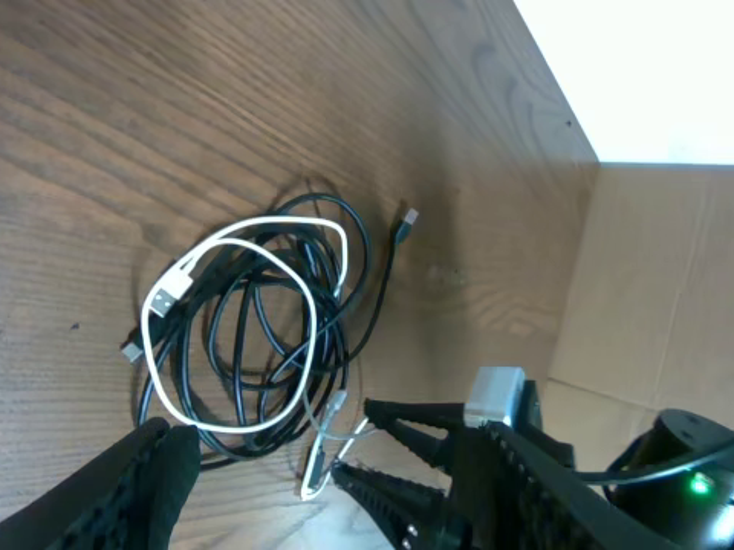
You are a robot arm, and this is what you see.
Would you say pixel (586, 417) sits under 40 cm away from the camera? (Y/N)
N

What is the distance between the camera and pixel (684, 255)?
approx. 86.7 cm

Depth check: is pixel (684, 191) in front of pixel (250, 156) from the camera's point of view? (Y/N)
N

Based on this photo, what's the distance between pixel (162, 234) and pixel (376, 231)?
approx. 19.8 cm

Find the depth of pixel (376, 231).
approx. 41.5 cm

From the camera's viewpoint, is pixel (162, 234) closer in than pixel (474, 263)? (Y/N)
Y

